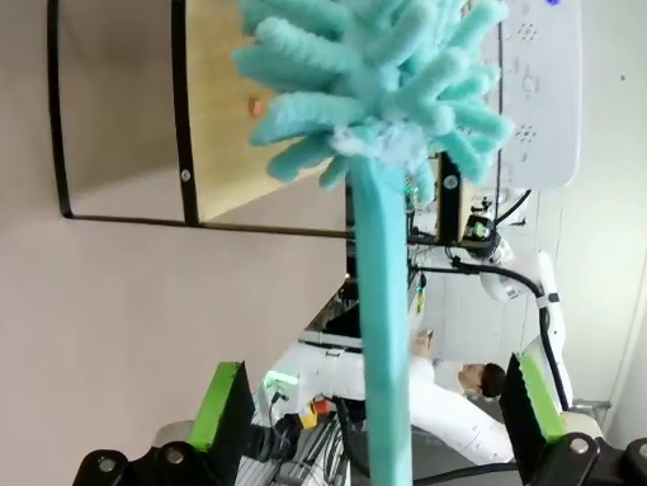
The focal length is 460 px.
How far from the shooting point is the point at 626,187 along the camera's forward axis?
3.025m

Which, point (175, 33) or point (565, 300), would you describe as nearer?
point (175, 33)

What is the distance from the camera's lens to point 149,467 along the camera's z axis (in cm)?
9.4

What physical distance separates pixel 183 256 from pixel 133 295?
97 mm

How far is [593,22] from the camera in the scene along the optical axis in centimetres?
274.1

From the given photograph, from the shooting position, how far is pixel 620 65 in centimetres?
275.7

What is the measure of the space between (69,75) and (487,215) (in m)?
0.908

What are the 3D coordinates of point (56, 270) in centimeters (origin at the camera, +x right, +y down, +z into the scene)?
(-24.6, 2.6, 37.4)

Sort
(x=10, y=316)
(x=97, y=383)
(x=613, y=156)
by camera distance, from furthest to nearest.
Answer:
(x=613, y=156)
(x=97, y=383)
(x=10, y=316)

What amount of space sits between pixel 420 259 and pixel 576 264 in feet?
5.257

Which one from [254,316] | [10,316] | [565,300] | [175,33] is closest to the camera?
[175,33]

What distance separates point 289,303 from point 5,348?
1.926ft

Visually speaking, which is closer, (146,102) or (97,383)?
(97,383)

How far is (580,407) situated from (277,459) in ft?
12.230

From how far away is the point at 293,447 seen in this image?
1.216 meters

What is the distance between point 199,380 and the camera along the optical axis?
1.982 feet

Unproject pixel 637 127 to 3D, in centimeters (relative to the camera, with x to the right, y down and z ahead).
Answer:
(237.7, -87.7, 284.9)

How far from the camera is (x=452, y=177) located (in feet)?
0.811

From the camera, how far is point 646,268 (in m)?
3.125

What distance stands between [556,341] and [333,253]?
0.578 metres

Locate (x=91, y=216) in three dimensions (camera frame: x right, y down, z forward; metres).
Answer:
(-0.226, -0.025, 0.410)

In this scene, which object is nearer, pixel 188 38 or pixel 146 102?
pixel 188 38

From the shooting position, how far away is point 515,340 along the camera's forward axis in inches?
150.11
